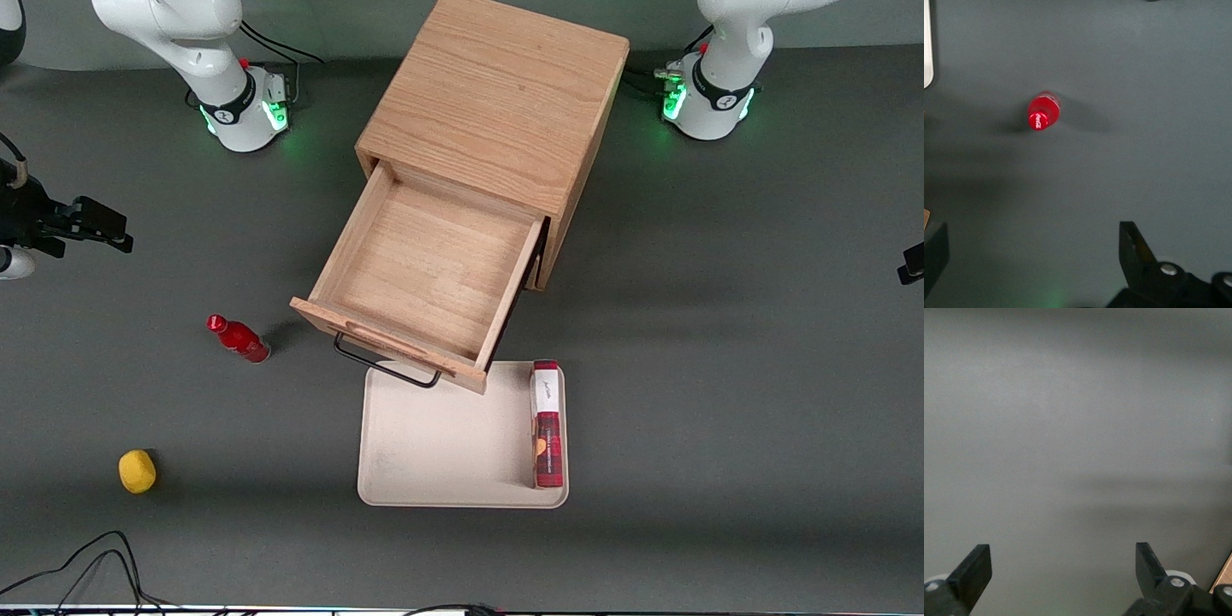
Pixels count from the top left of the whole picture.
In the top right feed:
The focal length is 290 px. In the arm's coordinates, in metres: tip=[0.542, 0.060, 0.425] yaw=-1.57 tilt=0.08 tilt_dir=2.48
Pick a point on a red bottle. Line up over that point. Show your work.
Red bottle: at (1042, 111)
Spot straight below the gripper: (1056, 111)
Gap right in the picture ≈ -0.013 m
Gap up in the picture ≈ 0.025 m
Picture right, in the arm's axes = (cos(yaw), sin(yaw)) = (cos(-1.57), sin(-1.57)) = (0.001, -1.000)
Picture up, in the arm's axes = (-sin(yaw), cos(yaw)) = (1.000, 0.001)
Move = gap right × picture right + gap up × picture up = -0.013 × (0.001, -1.000) + 0.025 × (1.000, 0.001) = (0.025, 0.013) m
Target = tip + move = (0.542, 0.060) + (0.025, 0.013) = (0.567, 0.073) m
Length of the move = √(0.025² + 0.013²) = 0.028 m
Lined up before moving (within 0.02 m)? 0.028 ≥ 0.02, so no
